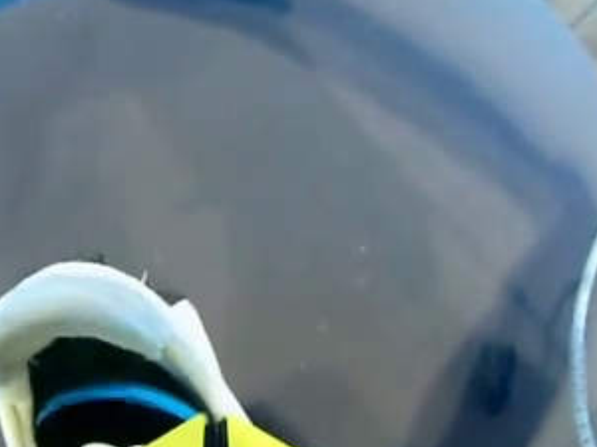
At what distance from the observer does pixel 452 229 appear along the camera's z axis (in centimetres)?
27.8

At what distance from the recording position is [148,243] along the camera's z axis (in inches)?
8.12

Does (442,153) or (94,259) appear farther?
(442,153)

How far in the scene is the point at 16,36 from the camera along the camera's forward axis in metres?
0.23

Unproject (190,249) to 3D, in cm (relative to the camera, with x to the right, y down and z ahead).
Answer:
(-5.6, 1.3, 21.2)

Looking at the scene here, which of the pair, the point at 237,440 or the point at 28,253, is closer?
the point at 237,440

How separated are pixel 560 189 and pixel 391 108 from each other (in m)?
0.20

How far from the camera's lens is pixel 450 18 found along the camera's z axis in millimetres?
398

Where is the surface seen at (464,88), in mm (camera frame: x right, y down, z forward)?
(154, -122, 349)

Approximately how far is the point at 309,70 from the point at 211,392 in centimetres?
24.5

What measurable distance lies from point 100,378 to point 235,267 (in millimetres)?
128

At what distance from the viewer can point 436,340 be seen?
24.2cm

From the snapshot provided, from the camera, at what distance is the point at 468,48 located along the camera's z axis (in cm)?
38.3

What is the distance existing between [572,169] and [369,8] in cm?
26.0

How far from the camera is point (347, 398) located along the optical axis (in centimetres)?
21.1

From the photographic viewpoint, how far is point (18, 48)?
0.22 meters

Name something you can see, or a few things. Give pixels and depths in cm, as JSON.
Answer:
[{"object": "sneaker", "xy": [32, 332], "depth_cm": 7.8}]

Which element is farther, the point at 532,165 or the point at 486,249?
the point at 532,165
